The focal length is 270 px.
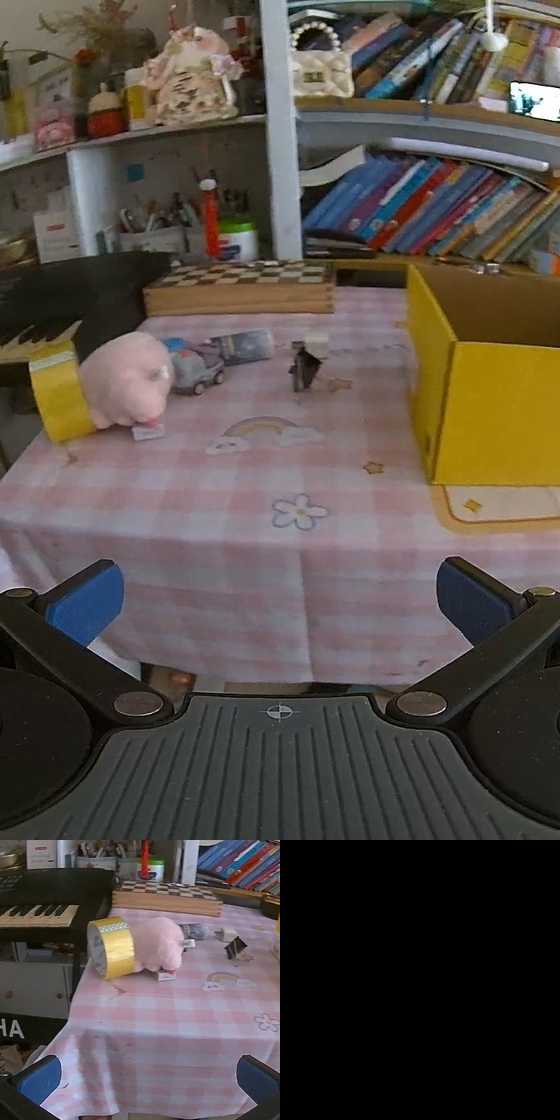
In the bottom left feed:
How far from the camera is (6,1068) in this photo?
0.933 m

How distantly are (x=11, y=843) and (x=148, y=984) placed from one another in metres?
0.993

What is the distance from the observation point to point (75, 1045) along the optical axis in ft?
1.091

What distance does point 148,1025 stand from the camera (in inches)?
12.94

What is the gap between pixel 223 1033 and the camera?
0.322 m

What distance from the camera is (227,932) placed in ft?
1.777

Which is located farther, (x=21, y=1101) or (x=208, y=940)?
(x=208, y=940)

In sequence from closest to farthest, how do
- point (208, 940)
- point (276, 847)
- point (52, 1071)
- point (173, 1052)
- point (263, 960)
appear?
point (52, 1071) < point (173, 1052) < point (263, 960) < point (208, 940) < point (276, 847)

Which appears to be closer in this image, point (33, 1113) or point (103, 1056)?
point (33, 1113)

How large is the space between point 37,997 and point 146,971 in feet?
2.720

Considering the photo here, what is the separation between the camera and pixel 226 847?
788mm

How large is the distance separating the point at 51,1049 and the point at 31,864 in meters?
0.769

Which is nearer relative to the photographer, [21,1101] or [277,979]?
[21,1101]

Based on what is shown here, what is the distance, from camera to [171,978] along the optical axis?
41.3cm

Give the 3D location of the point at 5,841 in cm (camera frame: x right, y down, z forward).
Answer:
(-57.7, -60.0, 96.1)

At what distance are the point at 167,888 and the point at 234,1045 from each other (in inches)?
20.60

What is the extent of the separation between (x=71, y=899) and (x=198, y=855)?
44.5cm

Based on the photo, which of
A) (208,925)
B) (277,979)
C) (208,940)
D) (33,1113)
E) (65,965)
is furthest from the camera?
(65,965)

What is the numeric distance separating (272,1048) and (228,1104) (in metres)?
0.145

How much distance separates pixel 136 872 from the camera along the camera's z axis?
830 millimetres

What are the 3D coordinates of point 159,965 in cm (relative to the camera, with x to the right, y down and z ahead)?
(2.7, -2.0, 39.0)

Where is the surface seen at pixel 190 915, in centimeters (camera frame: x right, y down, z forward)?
(12.6, -16.5, 67.5)

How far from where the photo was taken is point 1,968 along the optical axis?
1040 millimetres
